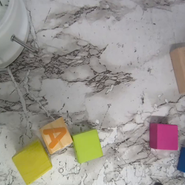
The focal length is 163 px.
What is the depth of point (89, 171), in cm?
19.9
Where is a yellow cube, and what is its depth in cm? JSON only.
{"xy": [31, 162], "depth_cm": 16.1}
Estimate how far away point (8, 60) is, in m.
0.183
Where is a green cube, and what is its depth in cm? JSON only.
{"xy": [86, 146], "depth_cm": 18.7}
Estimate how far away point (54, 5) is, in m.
0.214
